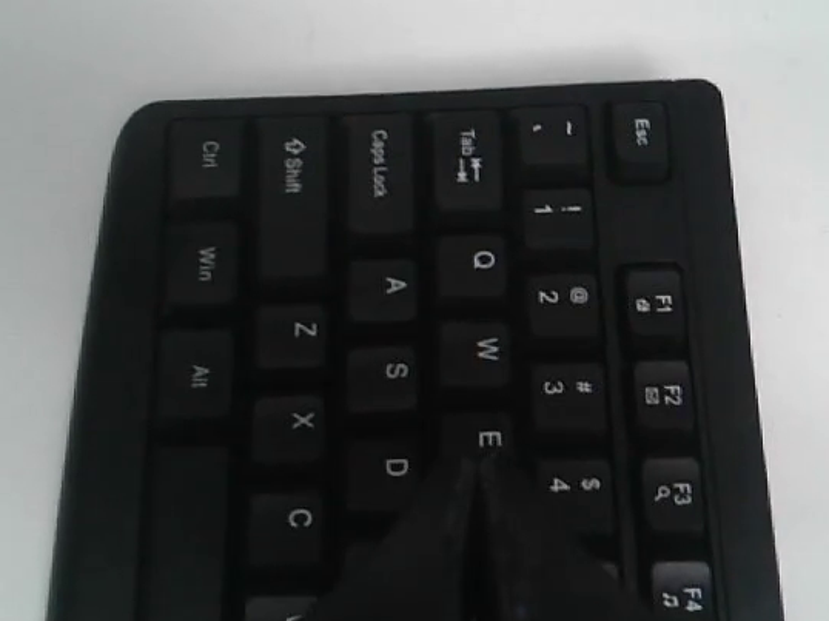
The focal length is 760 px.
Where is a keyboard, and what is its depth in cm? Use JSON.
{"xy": [349, 292], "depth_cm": 16.0}
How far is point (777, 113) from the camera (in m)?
0.188
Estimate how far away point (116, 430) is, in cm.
16.0
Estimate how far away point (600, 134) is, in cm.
16.9
